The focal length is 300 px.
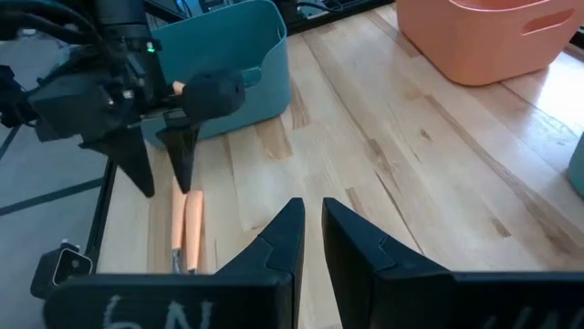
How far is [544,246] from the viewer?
0.275m

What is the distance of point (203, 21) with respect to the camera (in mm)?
496

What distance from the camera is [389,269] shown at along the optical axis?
0.060 meters

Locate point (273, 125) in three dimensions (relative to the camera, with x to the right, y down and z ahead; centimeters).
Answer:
(-2.6, -5.6, 46.1)

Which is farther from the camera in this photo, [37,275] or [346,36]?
[346,36]

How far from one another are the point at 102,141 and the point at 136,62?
78mm

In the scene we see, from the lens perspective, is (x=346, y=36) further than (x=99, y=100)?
Yes

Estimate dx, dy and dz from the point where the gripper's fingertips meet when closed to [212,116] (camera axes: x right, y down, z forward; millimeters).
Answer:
(-74, -55, 133)

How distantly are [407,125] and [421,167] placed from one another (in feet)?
0.242

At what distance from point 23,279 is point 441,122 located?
1.910 metres

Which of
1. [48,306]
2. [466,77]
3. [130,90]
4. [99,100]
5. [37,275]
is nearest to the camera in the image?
[48,306]

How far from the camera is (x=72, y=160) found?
196.2 centimetres

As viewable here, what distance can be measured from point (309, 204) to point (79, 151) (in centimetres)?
219.9

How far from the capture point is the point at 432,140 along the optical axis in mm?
381

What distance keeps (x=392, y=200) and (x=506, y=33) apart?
239mm

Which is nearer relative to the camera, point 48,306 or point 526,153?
point 48,306

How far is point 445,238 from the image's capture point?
11.75 inches

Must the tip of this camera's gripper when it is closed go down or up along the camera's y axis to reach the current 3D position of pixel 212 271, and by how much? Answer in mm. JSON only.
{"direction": "down", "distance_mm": 102}

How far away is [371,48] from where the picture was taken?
0.540m

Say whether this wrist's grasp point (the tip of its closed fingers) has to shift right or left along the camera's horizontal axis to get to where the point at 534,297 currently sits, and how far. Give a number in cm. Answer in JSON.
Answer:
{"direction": "right", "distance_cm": 1.9}

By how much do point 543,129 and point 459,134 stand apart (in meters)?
0.093

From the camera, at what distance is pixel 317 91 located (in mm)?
492

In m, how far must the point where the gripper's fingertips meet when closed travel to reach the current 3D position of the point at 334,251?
0.022

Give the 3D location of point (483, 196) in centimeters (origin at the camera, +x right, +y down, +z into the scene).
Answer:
(20.8, 3.8, 31.8)

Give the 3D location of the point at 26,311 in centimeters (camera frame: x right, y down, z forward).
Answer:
(-116.3, 66.0, 130.6)

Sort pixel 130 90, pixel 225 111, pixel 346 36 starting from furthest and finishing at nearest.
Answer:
1. pixel 346 36
2. pixel 225 111
3. pixel 130 90

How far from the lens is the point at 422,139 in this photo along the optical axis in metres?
0.385
